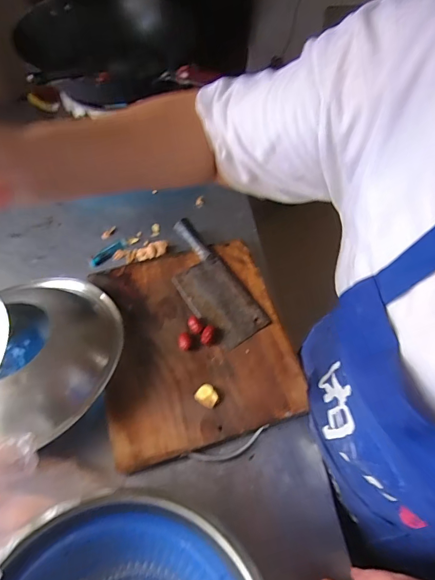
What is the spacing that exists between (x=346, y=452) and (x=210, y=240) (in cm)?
49.2

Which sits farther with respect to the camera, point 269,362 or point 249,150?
point 269,362

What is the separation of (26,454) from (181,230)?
45.9 cm

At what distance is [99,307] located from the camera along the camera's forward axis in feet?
2.166

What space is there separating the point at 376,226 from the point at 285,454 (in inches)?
16.82

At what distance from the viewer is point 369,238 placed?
276 mm

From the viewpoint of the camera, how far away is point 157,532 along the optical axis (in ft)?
1.493

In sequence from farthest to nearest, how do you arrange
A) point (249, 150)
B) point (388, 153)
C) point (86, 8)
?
point (86, 8), point (249, 150), point (388, 153)

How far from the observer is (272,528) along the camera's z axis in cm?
54.2

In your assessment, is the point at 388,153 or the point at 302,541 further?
the point at 302,541

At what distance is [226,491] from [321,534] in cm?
14.3

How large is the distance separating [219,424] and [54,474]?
23.0 cm

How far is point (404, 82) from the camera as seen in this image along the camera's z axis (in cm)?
22.5

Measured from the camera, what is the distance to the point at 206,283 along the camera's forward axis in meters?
0.703

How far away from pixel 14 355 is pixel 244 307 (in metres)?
0.366

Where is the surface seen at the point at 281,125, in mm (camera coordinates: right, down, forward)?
(51, -131, 306)

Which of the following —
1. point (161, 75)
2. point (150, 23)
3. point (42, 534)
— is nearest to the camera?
point (42, 534)

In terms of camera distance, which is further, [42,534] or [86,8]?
[86,8]

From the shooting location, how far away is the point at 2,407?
1.644 feet

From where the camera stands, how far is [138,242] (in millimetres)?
790

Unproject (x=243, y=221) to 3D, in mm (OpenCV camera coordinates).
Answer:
(54, -146, 817)

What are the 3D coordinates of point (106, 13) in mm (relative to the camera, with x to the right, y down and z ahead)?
(-226, -562, 778)

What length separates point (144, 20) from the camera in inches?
33.17
